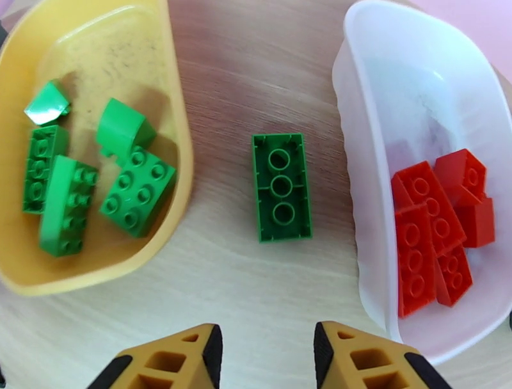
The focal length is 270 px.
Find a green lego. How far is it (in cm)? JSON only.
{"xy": [281, 188], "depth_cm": 16.2}
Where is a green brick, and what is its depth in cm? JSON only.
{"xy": [73, 178], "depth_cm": 13.7}
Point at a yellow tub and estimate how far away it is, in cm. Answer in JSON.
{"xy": [109, 49], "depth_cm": 17.3}
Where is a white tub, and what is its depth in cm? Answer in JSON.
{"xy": [420, 93], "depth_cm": 19.7}
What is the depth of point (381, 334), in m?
0.18
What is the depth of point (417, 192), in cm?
15.9
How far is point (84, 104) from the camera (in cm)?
16.7
